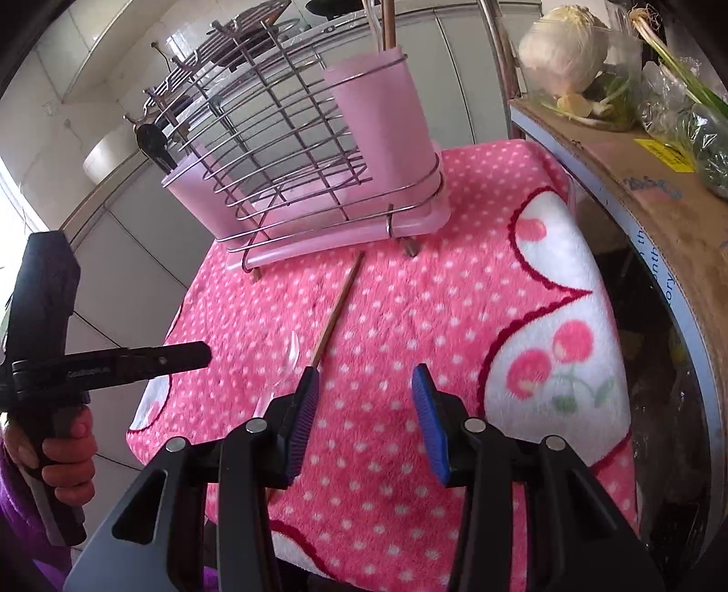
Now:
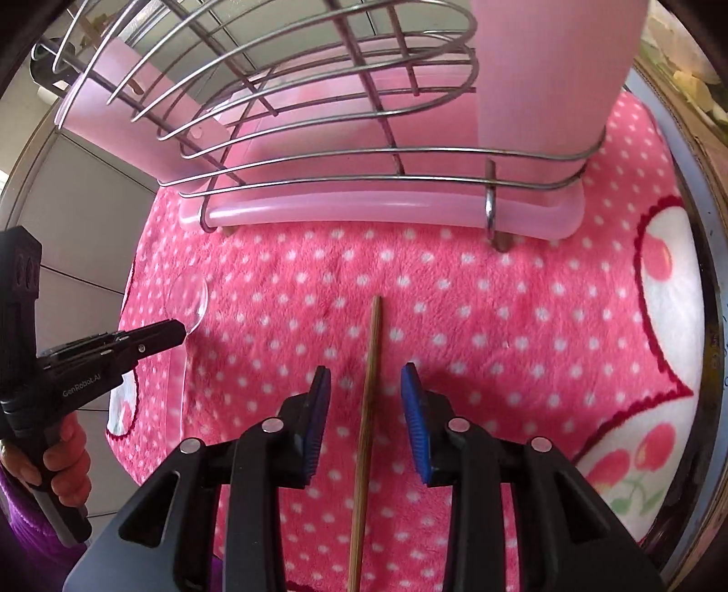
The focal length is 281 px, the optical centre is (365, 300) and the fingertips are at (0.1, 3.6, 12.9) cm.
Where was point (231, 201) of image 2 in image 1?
[261, 251]
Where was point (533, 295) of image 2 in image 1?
[431, 271]
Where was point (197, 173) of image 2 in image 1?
[242, 234]
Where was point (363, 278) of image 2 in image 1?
[335, 284]
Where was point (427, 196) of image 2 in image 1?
[361, 229]
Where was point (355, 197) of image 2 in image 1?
[327, 236]
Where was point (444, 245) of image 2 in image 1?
[379, 259]
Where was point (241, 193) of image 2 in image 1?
[267, 245]
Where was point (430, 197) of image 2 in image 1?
[362, 229]
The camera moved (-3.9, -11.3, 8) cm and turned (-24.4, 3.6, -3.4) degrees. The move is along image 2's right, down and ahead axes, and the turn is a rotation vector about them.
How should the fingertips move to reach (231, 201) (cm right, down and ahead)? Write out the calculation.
Match in image 1: (261, 251)
Lens distortion: large, but it has little effect on this depth
With the camera's turn undone = (261, 251) rotated by (24.4, -3.6, 3.4) degrees = (225, 96)
Shift in y = 96 - 201 = -105 px
Pixels from centre = 96 - 300 = -204 px
Depth = (focal length * move down - pixels from centre * move ahead) / shift = (281 * (-11.3) - (-204) * 8) / (-105) = (-3175.3 - (-1632)) / (-105) = -1543.3 / (-105) = 14.7 cm
Right of the camera ~ -8.0 cm
Down from the camera ~ -6.0 cm
Offset = (right, down, depth) - fingertips = (-8.0, -6.0, 14.7) - (0.1, 3.6, 12.9) = (-8.1, -9.6, 1.8) cm
Between the fingers? no
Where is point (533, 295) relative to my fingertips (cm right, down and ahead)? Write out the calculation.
Match in image 1: (431, 271)
Lens distortion: large, but it has little effect on this depth
With the camera's turn undone = (431, 271) rotated by (24.4, -3.6, 3.4) degrees = (426, 142)
Shift in y = 142 - 295 = -153 px
Pixels from centre = 142 - 300 = -158 px
Depth = (focal length * move down - pixels from centre * move ahead) / shift = (281 * (-11.3) - (-158) * 8) / (-153) = (-3175.3 - (-1264)) / (-153) = -1911.3 / (-153) = 12.5 cm
Right of the camera ~ 8.6 cm
Down from the camera ~ -0.2 cm
Offset = (right, down, depth) - fingertips = (8.6, -0.2, 12.5) - (0.1, 3.6, 12.9) = (8.5, -3.8, -0.4) cm
Between the fingers? no
